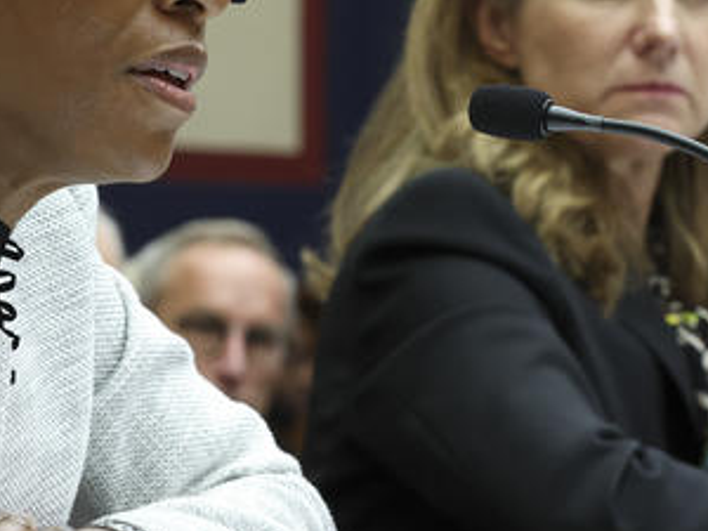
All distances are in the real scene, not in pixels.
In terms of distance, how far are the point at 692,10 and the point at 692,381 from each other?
18.2 inches

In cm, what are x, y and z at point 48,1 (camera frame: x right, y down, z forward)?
(-22, -19, 363)

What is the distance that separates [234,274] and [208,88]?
118 cm

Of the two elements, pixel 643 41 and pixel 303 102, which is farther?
pixel 303 102

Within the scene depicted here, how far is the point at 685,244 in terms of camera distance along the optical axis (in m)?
6.08

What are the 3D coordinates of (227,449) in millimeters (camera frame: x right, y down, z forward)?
(-106, 154, 4305)

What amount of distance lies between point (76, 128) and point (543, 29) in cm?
221

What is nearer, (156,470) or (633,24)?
(156,470)

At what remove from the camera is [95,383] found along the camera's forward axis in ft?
14.1

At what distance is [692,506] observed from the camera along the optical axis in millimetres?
4918

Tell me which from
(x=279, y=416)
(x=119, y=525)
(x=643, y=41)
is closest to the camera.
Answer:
(x=119, y=525)

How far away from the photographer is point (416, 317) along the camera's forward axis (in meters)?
5.26

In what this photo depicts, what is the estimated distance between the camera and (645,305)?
580cm

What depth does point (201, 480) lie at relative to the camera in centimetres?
427

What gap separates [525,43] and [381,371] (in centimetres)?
82

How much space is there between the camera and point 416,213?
5394 mm

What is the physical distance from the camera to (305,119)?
1130 cm

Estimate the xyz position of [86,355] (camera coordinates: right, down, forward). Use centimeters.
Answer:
(-21, 7, 403)

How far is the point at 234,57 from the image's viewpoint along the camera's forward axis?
11182 millimetres

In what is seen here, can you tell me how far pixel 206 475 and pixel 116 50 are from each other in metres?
0.70

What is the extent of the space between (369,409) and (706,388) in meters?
0.69

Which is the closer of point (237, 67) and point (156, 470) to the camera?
point (156, 470)

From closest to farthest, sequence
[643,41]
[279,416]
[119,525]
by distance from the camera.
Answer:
1. [119,525]
2. [643,41]
3. [279,416]
